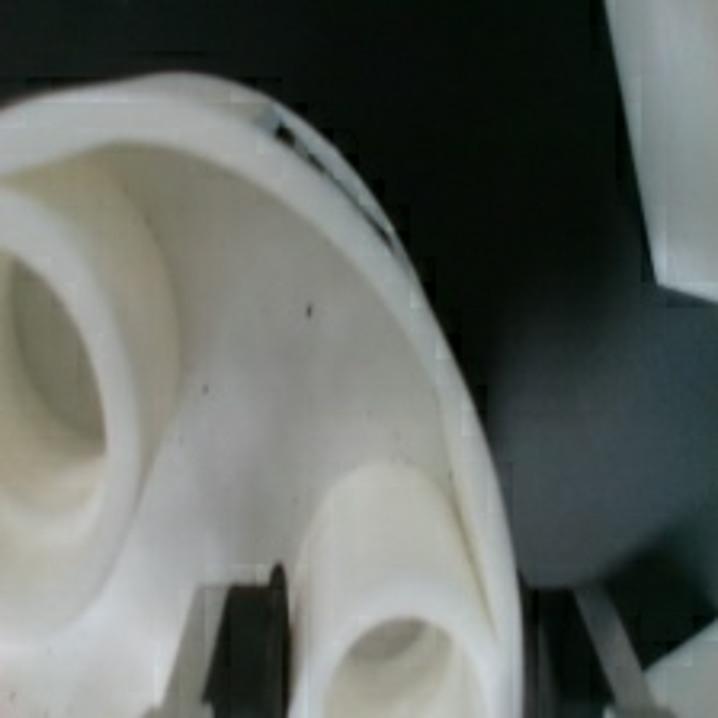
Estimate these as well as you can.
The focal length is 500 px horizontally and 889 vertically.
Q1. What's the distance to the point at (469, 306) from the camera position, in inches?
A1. Looks like 3.7 inches.

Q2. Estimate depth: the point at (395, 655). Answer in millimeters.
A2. About 85 millimeters from the camera.

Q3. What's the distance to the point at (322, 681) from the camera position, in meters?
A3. I'd estimate 0.065 meters.

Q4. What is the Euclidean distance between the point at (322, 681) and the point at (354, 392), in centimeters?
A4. It comes to 2.3 centimeters.

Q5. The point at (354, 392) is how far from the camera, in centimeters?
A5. Depth: 7.6 centimeters.

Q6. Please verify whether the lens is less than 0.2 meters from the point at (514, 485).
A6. yes

